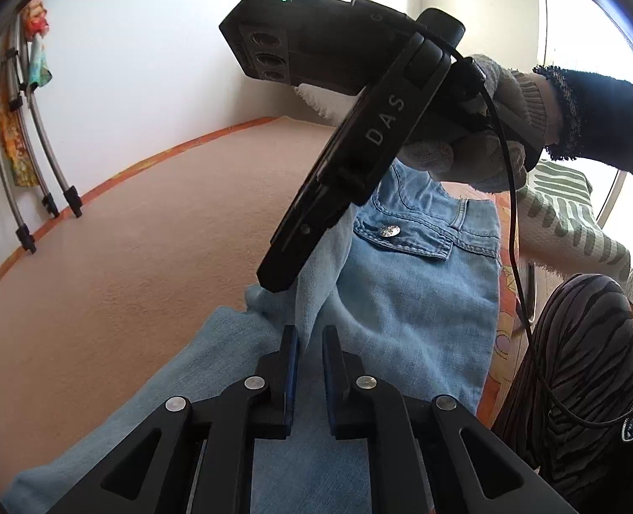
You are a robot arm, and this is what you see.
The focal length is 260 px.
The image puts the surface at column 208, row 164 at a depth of 37.5 centimeters.
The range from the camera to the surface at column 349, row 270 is 18.5 centimeters.
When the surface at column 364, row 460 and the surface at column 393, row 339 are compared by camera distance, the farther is the surface at column 393, row 339.
